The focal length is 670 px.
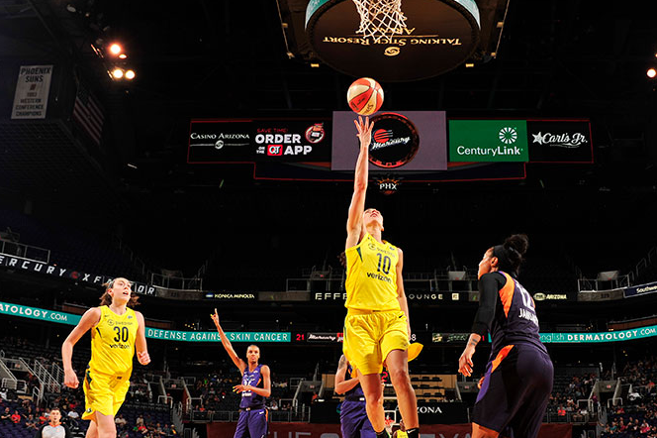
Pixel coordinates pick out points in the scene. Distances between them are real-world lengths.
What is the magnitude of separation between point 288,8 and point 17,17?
11.8 m

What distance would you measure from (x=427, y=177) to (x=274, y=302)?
467 inches

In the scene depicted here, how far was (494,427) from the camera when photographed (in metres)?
4.26

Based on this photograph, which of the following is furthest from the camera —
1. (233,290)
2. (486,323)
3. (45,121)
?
(233,290)

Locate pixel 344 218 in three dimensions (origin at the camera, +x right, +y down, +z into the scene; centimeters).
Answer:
(89, -1, 3533)

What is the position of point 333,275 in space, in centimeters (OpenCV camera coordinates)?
(30, 282, 3321)

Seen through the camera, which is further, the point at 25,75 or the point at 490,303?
the point at 25,75

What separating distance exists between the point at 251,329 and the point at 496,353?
96.2ft

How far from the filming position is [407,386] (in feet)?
17.2

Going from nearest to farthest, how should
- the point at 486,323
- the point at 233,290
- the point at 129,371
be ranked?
the point at 486,323 → the point at 129,371 → the point at 233,290

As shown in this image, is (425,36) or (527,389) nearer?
(527,389)

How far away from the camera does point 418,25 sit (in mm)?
14279

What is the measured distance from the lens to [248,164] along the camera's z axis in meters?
28.5

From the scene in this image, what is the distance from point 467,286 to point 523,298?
27877 millimetres

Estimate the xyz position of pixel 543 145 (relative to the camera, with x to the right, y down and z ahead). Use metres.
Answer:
(7.67, -2.62, 23.64)

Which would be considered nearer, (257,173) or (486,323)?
(486,323)

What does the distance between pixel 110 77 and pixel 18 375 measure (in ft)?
42.7

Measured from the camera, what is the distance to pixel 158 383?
3088 centimetres

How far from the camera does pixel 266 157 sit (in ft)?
80.2

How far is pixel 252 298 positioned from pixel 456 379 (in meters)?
10.4

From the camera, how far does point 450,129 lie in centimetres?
2399

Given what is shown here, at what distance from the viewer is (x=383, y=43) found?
14.9 meters

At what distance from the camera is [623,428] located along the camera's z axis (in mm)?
25390
